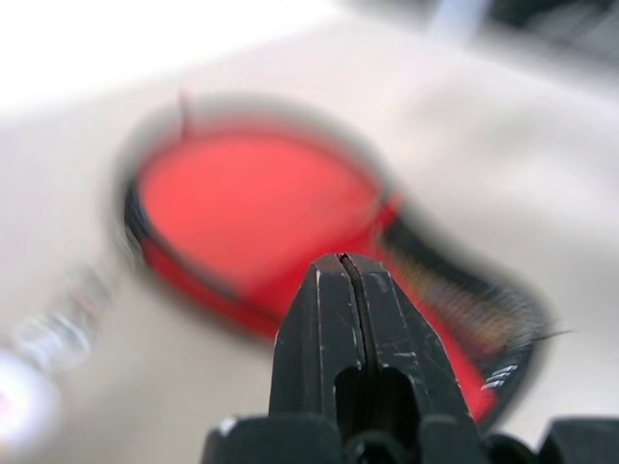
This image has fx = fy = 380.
From the lens, point (445, 409) is about 2.3 in away.
From the lens, point (350, 325) is about 2.6 in away.
Given point (110, 275) and point (346, 178), the farther one from the lens is point (346, 178).
The distance from the camera to point (69, 354) comes out to 7.3 in.
Point (120, 294) sits 8.3 in from the camera.
Measured from the camera, point (432, 348) is 2.5 in away.
